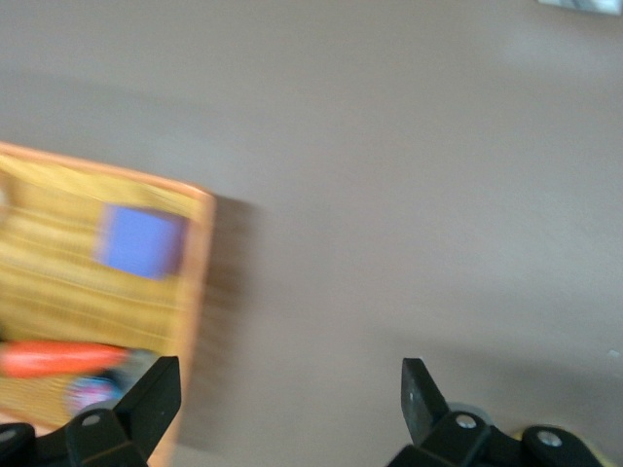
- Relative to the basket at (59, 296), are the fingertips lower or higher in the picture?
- lower
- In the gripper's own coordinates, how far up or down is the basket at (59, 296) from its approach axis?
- down: 3.1 centimetres
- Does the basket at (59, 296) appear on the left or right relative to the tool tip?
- left
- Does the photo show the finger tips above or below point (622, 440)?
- above
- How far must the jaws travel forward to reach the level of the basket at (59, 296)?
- 27.4 centimetres
